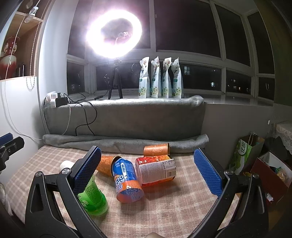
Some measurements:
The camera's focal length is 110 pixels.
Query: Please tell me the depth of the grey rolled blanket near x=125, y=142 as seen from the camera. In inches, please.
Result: 17.2in
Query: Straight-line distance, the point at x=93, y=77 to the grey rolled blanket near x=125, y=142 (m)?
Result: 1.041m
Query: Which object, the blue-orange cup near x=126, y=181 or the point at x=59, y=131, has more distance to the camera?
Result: the point at x=59, y=131
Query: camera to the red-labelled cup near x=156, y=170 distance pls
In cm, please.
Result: 25.5cm
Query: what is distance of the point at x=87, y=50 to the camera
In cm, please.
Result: 99.7cm
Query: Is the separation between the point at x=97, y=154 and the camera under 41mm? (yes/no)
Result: no
